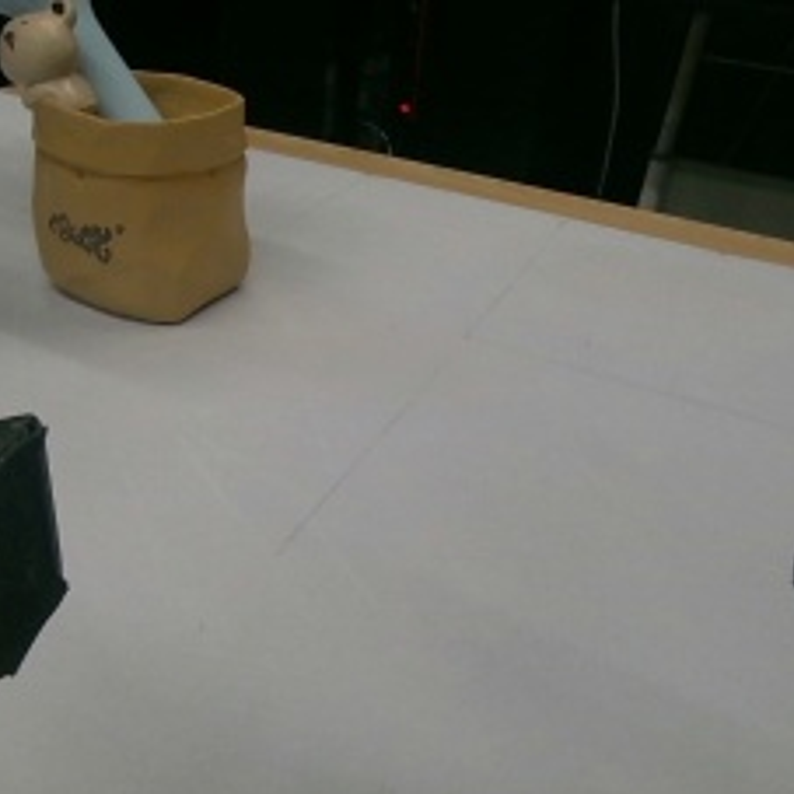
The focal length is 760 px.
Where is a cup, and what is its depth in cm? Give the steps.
Position in the image: (141, 194)
Edges: (32, 201), (242, 194)
Size in the image = sqrt((242 - 32)**2 + (201 - 194)**2) = 210 px
Actual size ~ 7.8 cm
Distance from the camera = focal length * actual size / size in the image = 760 * 7.8 / 210 = 28.2 cm
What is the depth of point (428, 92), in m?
1.873
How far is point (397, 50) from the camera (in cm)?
188.5
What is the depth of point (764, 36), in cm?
139.7
